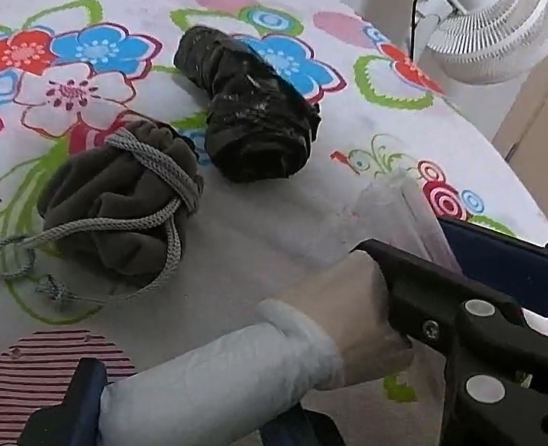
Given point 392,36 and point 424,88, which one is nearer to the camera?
point 424,88

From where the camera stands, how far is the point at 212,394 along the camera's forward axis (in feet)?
0.30

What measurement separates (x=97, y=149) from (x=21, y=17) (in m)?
0.21

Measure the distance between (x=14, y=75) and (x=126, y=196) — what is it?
0.481 feet

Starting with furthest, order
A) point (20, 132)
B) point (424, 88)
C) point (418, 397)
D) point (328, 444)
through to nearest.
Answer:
point (424, 88)
point (20, 132)
point (418, 397)
point (328, 444)

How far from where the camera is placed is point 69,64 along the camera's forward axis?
24.0 centimetres

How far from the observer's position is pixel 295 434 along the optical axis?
0.284ft

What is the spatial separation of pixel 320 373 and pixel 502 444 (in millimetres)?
46

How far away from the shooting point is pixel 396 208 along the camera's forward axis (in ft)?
0.45

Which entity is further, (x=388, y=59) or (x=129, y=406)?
(x=388, y=59)

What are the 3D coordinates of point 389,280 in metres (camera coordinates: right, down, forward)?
(0.030, 0.014, 0.113)

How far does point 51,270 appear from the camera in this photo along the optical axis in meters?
0.15

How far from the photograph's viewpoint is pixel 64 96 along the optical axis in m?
0.22

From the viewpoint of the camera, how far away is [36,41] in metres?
0.25

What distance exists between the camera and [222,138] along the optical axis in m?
0.19

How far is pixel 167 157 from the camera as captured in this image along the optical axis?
15.3 cm

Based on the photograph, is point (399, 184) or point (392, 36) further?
point (392, 36)

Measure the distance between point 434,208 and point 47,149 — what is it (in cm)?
19.4

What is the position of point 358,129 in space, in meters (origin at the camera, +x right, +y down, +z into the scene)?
(0.049, -0.052, 0.250)

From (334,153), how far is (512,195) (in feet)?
0.40

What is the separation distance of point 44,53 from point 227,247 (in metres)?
0.18

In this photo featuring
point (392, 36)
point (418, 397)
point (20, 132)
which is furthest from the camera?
point (392, 36)

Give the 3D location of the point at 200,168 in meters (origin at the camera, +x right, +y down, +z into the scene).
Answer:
(-0.033, -0.025, 0.202)
